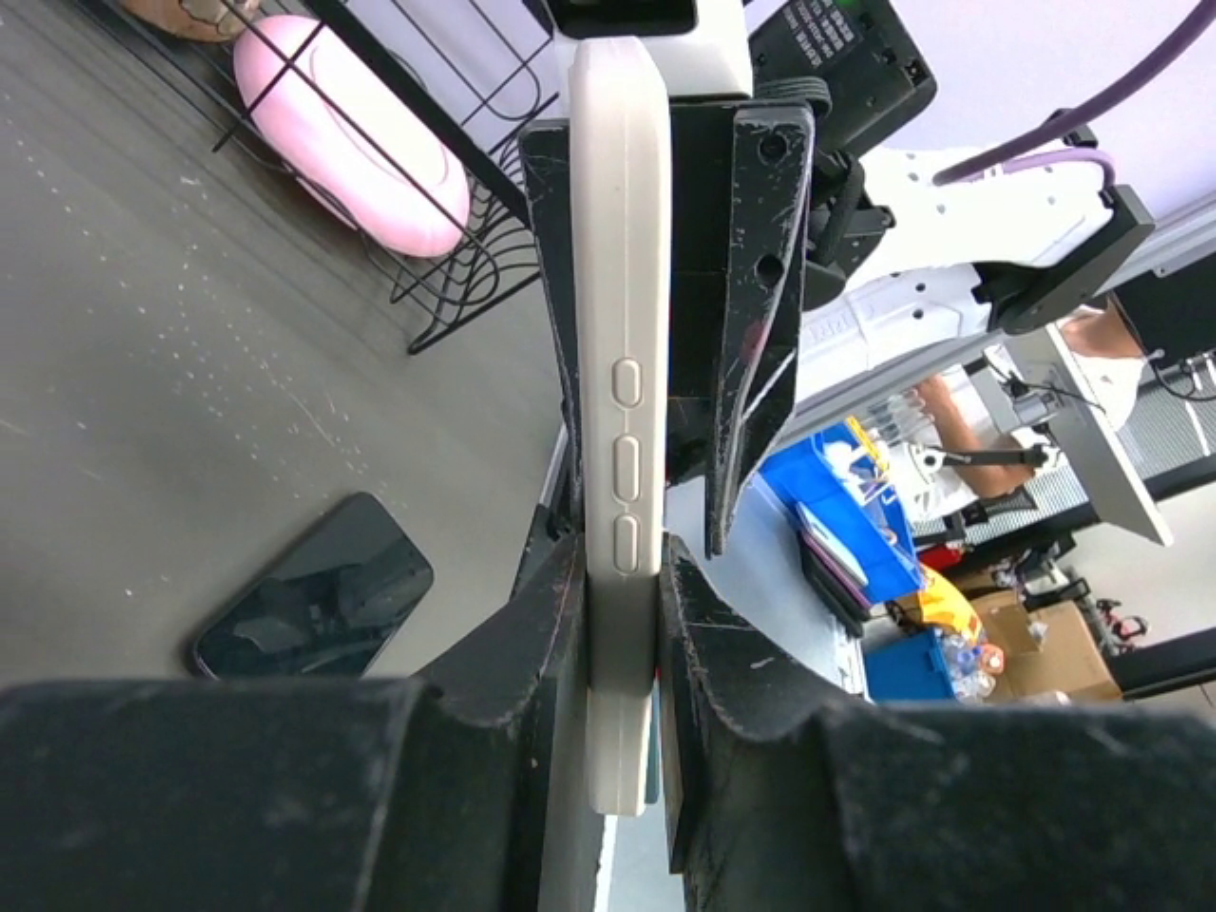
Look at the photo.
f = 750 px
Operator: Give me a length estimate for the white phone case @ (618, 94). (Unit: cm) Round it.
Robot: About 12 cm.
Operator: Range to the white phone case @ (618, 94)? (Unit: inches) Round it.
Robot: That's 4 in.
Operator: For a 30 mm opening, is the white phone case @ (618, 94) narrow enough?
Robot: Yes.
